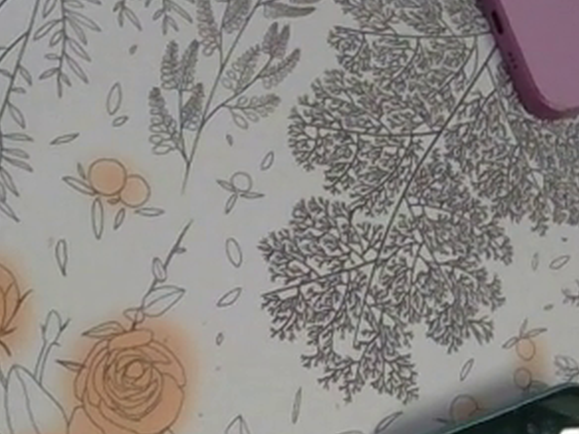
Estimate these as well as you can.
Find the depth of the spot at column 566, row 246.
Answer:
Depth: 10.8 in.
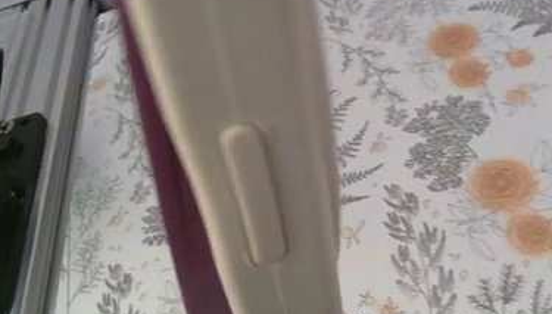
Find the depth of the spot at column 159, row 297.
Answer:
Depth: 17.0 in.
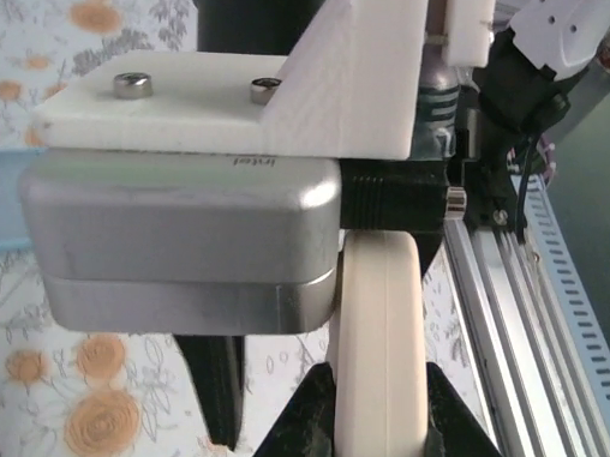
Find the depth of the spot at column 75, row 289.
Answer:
Depth: 2.9 in.
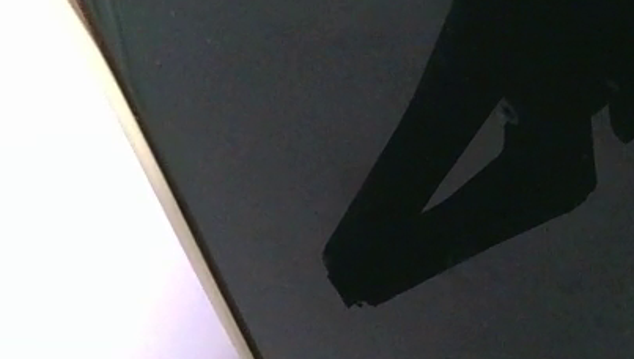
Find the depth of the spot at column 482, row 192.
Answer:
Depth: 2.8 in.
